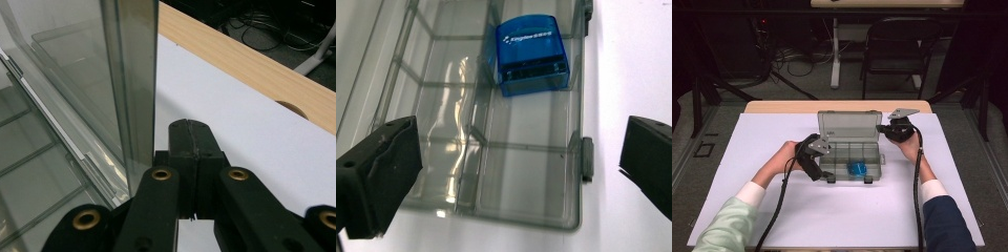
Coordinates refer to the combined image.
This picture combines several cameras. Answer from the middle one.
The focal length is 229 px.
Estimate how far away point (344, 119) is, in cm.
20.3
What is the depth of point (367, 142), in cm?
7.4
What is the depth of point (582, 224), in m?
0.148
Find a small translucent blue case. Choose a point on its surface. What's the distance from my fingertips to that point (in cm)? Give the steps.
Where the fingertips would meet: at (525, 130), depth ≈ 11.2 cm
Small translucent blue case: at (532, 51), depth ≈ 16.5 cm
Ahead = object depth - fingertip depth = 16.5 - 11.2 = 5.3 cm
Right of the fingertips ≈ 1.0 cm
Down from the fingertips ≈ -5.6 cm
Total distance = sqrt(ahead^2 + right^2 + down^2) = sqrt(5.3^2 + 1.0^2 + (-5.6)^2) = 7.8 cm
